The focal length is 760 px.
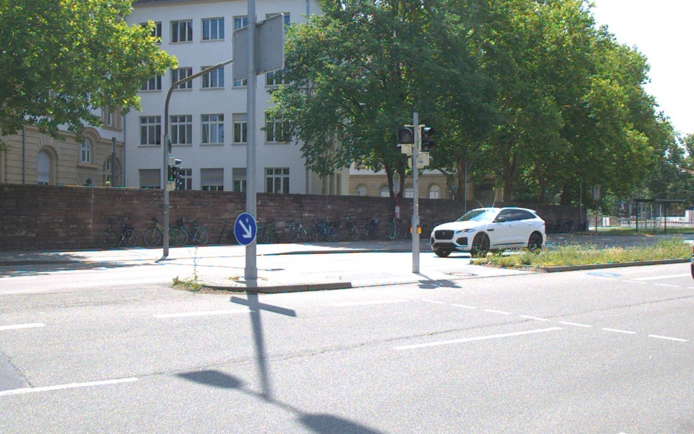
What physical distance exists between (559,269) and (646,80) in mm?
68306

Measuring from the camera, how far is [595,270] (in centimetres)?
1896

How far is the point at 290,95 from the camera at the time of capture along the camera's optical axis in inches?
1640

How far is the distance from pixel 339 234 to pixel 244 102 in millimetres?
15401

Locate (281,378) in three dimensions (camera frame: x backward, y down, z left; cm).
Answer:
(-714, 145, 62)

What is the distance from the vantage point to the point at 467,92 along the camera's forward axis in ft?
129

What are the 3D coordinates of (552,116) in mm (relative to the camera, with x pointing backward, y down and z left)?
(-42692, -5307, -11414)

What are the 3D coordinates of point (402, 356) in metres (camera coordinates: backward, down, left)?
(-8.07, 1.41, -0.59)

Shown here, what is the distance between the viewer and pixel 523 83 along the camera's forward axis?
5198cm

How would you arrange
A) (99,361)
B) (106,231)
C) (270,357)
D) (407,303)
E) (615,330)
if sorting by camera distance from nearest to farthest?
(99,361) → (270,357) → (615,330) → (407,303) → (106,231)

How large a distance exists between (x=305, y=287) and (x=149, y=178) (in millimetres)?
40836

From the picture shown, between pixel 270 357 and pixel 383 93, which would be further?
pixel 383 93

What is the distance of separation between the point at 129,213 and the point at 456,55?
787 inches

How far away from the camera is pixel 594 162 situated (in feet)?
190

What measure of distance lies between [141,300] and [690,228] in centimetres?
864

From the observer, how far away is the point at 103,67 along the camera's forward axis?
2376 centimetres

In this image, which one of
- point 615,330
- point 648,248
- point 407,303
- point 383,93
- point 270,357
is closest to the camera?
point 270,357

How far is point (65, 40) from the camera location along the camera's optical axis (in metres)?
23.3

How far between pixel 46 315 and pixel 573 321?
7378 mm

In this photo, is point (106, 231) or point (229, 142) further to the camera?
point (229, 142)

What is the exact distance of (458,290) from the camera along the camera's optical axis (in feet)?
47.5

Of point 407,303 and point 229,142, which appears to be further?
point 229,142

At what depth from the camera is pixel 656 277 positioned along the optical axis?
690 inches
